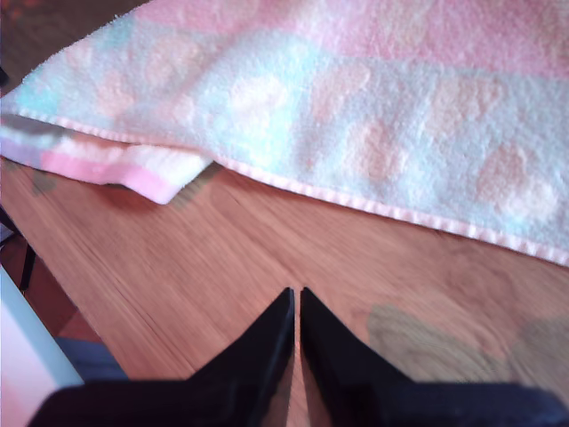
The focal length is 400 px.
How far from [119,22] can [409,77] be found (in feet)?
0.626

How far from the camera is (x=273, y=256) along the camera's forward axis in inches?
7.85

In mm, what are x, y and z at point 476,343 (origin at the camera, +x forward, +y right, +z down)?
(162, 74, 51)

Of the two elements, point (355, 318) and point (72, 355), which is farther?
point (72, 355)

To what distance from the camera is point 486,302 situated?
0.542ft

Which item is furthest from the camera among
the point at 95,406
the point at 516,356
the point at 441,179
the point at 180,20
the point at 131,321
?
the point at 180,20

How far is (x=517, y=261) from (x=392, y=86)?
0.337 feet

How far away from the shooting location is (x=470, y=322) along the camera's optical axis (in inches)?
6.49

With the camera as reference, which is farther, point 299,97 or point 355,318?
point 299,97

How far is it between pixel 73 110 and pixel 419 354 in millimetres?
244

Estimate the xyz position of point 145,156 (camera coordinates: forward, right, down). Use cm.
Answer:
(23.6, -8.5, -3.5)

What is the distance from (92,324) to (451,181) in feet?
0.651

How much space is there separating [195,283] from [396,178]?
0.374 ft

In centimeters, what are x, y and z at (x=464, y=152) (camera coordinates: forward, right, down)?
(18.6, 8.0, -2.9)

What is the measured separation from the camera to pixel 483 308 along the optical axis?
0.165 meters

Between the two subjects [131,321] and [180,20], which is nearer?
[131,321]

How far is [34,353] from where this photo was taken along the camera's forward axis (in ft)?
0.736

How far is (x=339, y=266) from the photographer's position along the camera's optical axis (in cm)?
18.8

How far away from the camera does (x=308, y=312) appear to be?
10.9 cm

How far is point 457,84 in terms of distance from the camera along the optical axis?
0.646 feet

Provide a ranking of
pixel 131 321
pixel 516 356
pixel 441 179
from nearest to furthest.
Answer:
pixel 516 356
pixel 441 179
pixel 131 321

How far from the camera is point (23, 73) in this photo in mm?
306

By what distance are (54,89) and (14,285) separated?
0.412 ft
